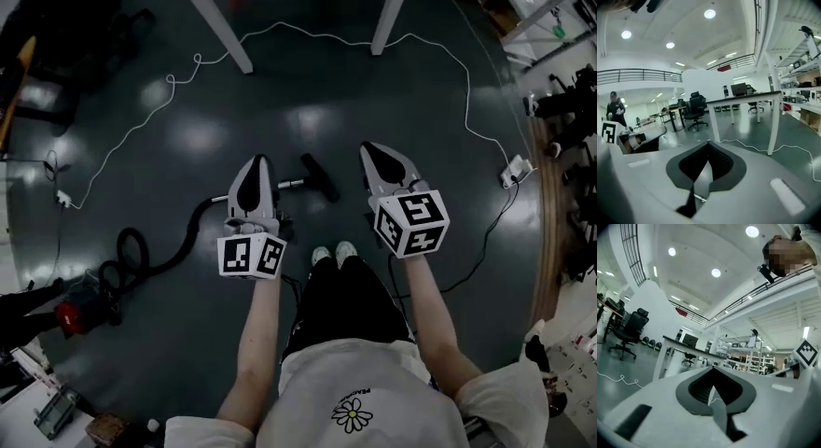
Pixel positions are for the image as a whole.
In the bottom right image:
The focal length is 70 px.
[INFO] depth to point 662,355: 21.7 in
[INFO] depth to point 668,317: 124.0 in
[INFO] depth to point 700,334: 234.5 in
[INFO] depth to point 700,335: 234.2 in
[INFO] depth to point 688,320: 183.6 in
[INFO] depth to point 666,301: 122.3 in
